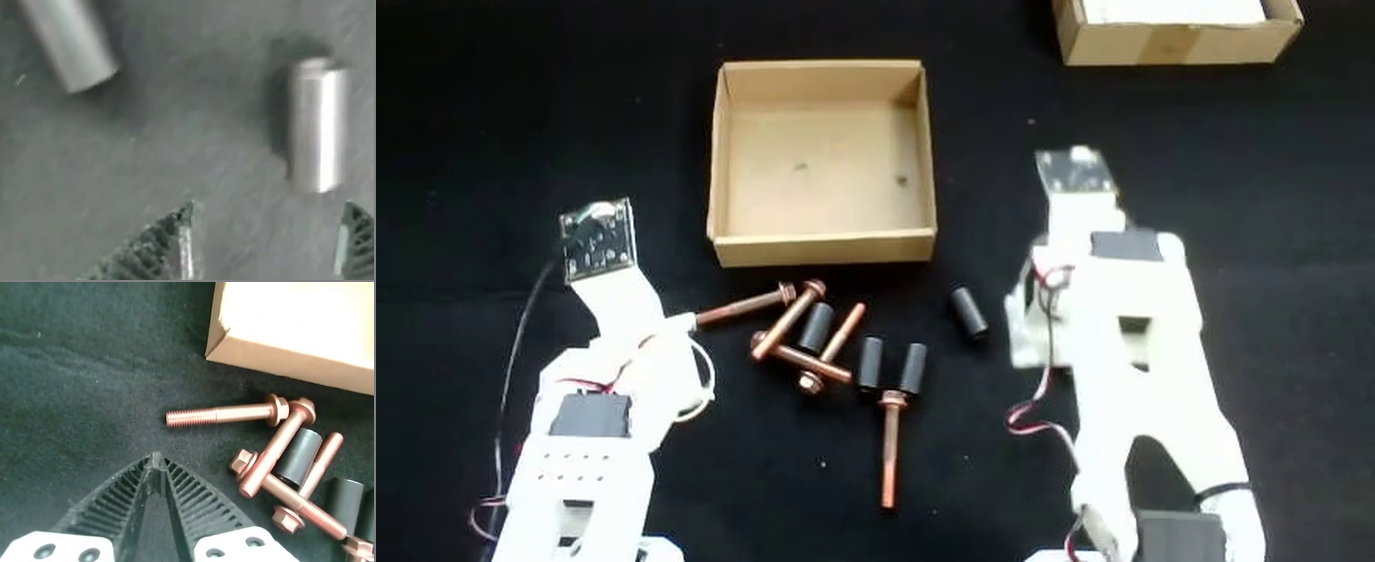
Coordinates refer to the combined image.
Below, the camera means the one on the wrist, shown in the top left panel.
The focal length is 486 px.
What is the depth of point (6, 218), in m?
0.163
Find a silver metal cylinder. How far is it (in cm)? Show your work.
Position in the image: (318, 126)
Edges: (316, 192), (320, 57)
Span in pixels = sqrt((320 - 316)^2 + (192 - 57)^2) = 135 px
Real span ≈ 3.9 cm
Distance = focal length * real span / span in pixels = 486 * 3.9 / 135 = 14.0 cm
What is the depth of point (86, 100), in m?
0.148
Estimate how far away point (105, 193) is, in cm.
15.9
